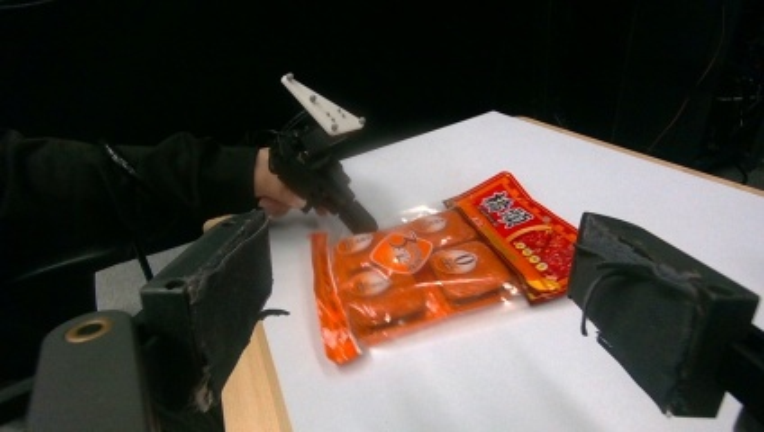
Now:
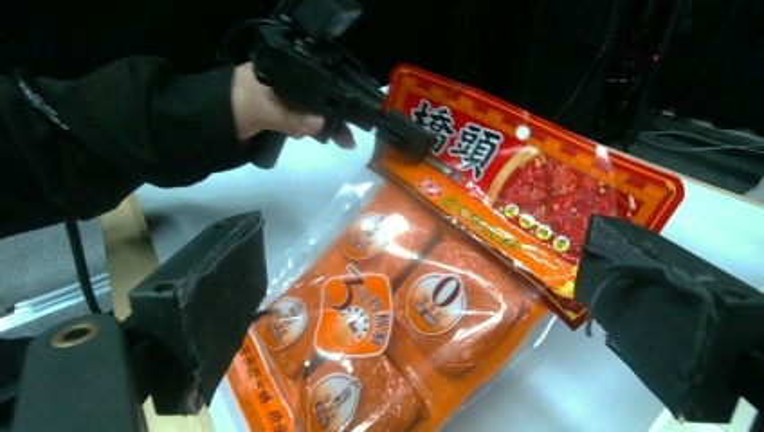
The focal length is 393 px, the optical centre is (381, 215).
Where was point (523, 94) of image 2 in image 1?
[613, 119]
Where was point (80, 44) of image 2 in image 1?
[195, 94]
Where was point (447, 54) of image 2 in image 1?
[528, 83]
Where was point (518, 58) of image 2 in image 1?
[606, 82]
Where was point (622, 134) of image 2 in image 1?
[740, 158]
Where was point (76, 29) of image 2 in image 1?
[193, 82]
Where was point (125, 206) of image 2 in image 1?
hidden
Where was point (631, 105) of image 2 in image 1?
[750, 126]
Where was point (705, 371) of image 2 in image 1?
on the gripper
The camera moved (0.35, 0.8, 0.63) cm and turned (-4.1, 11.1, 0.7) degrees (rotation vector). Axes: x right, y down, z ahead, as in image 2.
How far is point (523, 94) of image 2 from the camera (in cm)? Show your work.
Match in image 1: (613, 119)
Lens distortion: small
With the camera's turn undone = (613, 119) rotated by (4.1, -11.1, -0.7) degrees = (522, 96)
Shift in y = 96 - 94 = 2 px, too small to triangulate
Depth ≈ 151.4 cm
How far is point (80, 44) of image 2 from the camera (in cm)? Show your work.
Match in image 1: (195, 94)
Lens distortion: small
With the camera's turn undone = (195, 94) rotated by (4.1, -11.1, -0.7) degrees = (82, 48)
Shift in y = 48 - 44 = 4 px, too small to triangulate
Depth ≈ 89.6 cm
